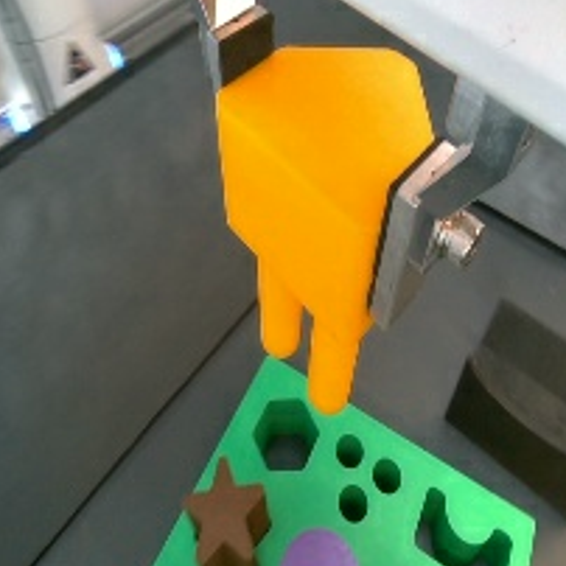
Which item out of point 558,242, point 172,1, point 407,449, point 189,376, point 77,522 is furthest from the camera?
point 172,1

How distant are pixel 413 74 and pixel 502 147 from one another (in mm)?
68

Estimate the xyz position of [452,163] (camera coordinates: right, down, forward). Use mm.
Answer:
(39, -21, 102)

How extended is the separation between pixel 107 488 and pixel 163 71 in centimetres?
30.1

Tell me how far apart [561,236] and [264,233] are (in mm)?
472

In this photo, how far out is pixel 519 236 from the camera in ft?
1.705

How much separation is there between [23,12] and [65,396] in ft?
1.042

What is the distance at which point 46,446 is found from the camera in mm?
359

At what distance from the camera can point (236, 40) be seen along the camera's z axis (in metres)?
0.142

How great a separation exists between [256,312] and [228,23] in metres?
0.347

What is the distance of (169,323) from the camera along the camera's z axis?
16.71 inches

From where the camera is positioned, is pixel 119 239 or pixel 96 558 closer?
pixel 96 558

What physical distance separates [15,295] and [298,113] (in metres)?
0.311

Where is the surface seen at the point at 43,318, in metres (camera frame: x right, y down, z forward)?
(-0.200, 0.022, 0.364)

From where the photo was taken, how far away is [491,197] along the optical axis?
1.756 ft

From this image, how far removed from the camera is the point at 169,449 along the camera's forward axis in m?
0.402

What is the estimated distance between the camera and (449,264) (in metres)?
0.502

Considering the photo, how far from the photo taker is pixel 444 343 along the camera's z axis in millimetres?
449

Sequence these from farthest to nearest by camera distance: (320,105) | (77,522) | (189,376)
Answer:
(189,376)
(77,522)
(320,105)

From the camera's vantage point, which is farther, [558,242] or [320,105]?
[558,242]

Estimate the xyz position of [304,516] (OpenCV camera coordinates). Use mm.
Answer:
(15, 129, 318)

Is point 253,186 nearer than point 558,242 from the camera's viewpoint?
Yes

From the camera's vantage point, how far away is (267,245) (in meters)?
0.154
